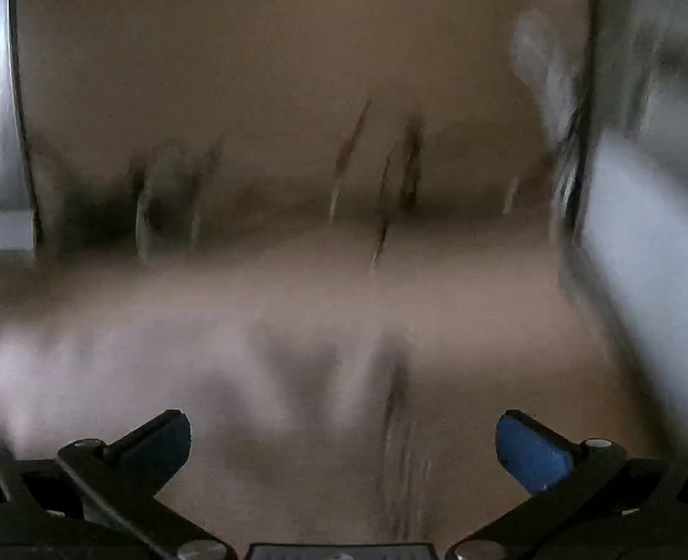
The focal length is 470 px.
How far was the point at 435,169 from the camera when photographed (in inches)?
15.34

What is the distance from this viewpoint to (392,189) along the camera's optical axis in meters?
0.403

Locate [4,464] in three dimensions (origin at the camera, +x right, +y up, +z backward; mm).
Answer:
(-64, -34, -66)

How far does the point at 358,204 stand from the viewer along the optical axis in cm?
40.9

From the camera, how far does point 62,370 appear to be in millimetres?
282

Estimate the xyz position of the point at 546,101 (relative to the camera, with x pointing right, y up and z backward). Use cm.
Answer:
(17.0, 15.1, -35.0)

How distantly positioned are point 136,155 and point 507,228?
36.3cm

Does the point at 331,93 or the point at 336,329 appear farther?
the point at 331,93

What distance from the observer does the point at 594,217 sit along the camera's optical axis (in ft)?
1.031

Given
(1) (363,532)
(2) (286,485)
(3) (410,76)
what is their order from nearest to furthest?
(1) (363,532) → (2) (286,485) → (3) (410,76)

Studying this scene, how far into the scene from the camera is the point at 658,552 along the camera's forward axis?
0.046m

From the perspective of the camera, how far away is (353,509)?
189 millimetres

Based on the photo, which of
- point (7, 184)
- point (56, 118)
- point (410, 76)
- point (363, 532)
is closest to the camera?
point (363, 532)

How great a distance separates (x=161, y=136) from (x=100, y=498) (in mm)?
415

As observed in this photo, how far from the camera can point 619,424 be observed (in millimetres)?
217

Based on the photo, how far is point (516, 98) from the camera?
359 millimetres

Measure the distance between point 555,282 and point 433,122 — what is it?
0.539 ft

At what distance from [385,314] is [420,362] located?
54 millimetres

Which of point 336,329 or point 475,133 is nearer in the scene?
point 336,329

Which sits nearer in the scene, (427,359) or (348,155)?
(427,359)

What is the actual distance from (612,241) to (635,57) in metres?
0.129

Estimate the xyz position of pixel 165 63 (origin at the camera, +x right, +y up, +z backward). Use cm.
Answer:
(-16.3, 20.1, -38.0)

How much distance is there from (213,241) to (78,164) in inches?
7.79
